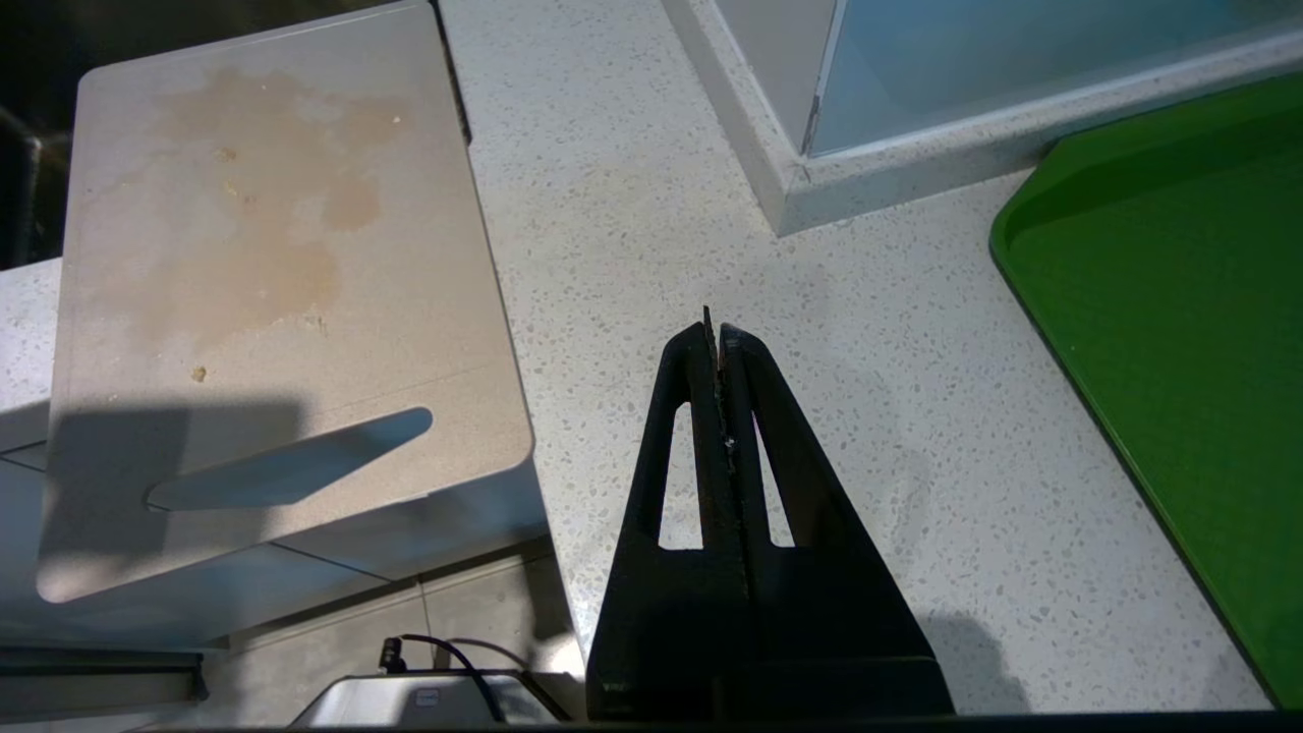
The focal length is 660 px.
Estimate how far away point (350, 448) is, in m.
0.343
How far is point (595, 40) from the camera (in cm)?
47.1
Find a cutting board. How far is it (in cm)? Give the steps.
Location: (266, 285)
Opposite edges: (56, 340), (487, 242)
Apparent span = sqrt((487 - 56)^2 + (340 - 242)^2) = 442 px
Physical span ≈ 25.0 cm
Depth = focal length * physical span / apparent span = 660 * 25.0 / 442 = 37.3 cm
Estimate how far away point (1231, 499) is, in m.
0.317
